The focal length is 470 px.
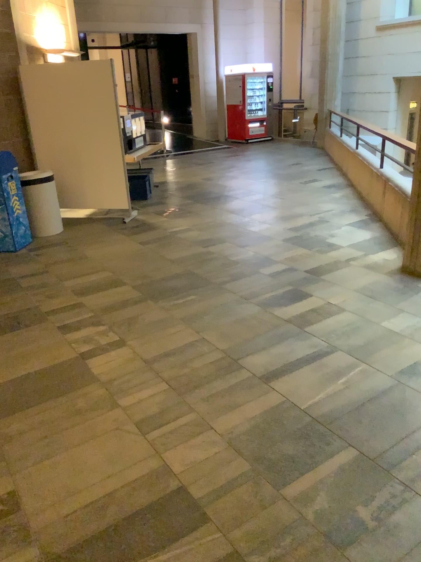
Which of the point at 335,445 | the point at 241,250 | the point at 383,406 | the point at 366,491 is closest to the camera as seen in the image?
the point at 366,491

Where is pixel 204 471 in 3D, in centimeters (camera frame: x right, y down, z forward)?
(-3, 88, 207)

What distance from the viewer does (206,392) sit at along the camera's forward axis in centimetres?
262

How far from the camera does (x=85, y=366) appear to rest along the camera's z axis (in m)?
2.92

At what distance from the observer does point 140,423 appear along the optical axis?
7.86ft

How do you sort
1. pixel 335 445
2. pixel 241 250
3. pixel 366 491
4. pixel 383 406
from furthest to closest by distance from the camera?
pixel 241 250 → pixel 383 406 → pixel 335 445 → pixel 366 491

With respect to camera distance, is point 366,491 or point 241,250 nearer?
point 366,491

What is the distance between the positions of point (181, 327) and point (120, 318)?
1.66ft

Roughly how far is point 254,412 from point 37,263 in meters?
3.20

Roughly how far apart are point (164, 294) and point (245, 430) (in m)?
1.77

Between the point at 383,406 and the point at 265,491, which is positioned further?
the point at 383,406

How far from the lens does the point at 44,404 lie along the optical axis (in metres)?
2.58

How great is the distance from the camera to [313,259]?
14.6 feet

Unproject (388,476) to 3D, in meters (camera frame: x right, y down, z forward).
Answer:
(0.76, 0.86, 1.99)

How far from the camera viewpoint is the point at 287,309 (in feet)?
11.5

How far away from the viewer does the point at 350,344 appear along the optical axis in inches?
118

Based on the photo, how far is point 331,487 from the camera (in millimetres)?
1953

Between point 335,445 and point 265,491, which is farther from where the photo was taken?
point 335,445

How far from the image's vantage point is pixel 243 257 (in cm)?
462

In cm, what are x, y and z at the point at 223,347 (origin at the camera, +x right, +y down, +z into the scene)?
(9, 47, 306)

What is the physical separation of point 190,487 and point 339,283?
7.81 ft

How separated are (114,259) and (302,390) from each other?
9.05ft

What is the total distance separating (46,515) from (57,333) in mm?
1598
